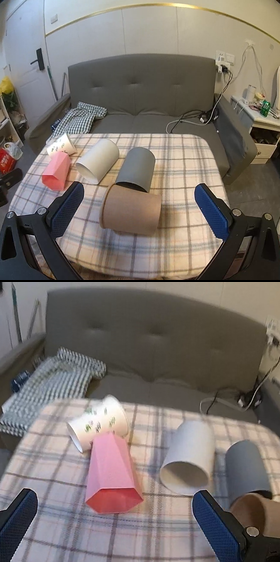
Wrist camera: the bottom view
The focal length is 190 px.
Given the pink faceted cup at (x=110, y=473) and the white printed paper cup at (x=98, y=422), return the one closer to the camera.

The pink faceted cup

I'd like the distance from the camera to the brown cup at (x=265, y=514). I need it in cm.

14.6cm

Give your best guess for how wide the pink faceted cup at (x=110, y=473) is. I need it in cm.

5.6cm

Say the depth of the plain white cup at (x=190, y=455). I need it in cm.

22.1cm

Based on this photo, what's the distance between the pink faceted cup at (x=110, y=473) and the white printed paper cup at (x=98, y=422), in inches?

3.6in

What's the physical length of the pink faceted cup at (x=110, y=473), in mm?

109mm

